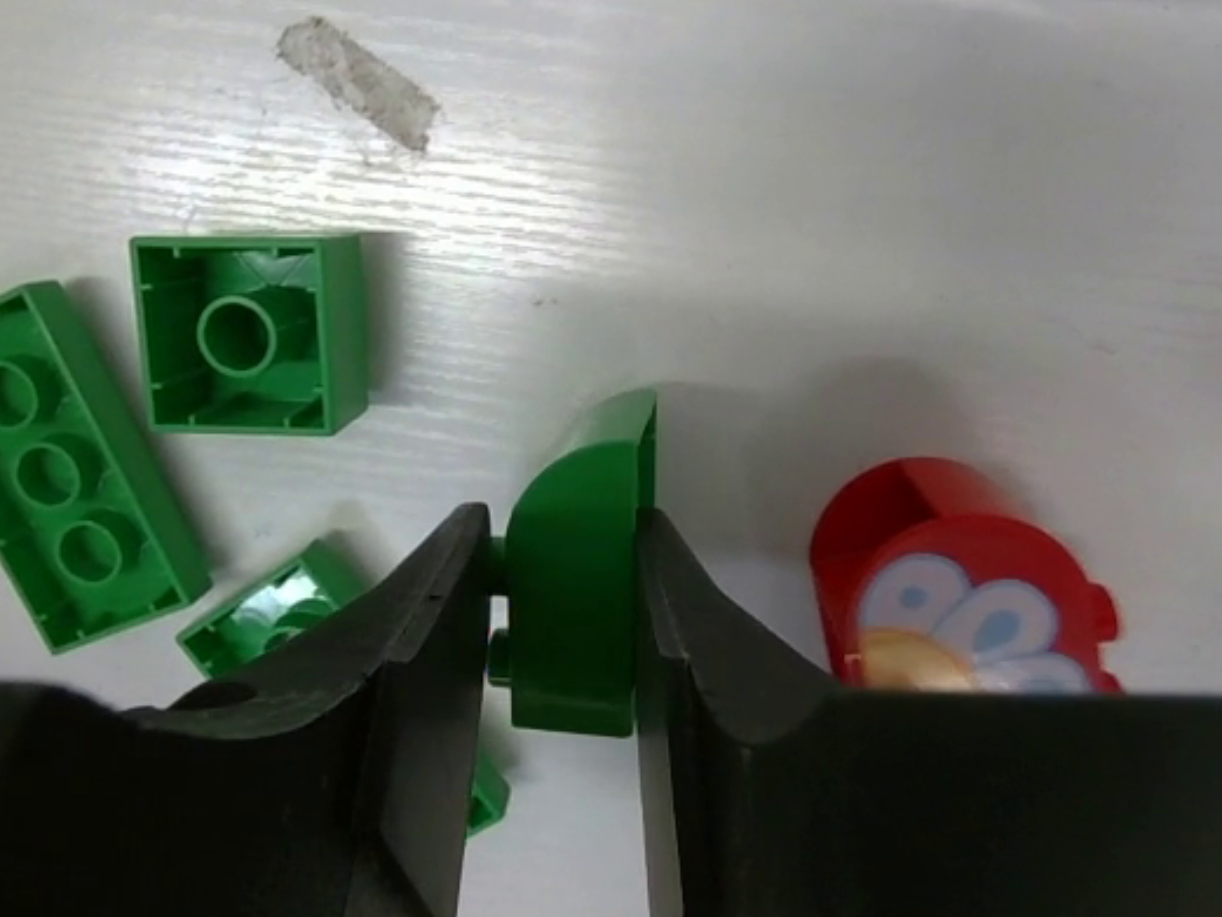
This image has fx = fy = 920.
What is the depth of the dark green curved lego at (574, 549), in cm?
14.5
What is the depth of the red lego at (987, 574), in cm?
14.4
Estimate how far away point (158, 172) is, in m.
0.16
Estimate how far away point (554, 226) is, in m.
0.16
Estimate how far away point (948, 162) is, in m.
0.15
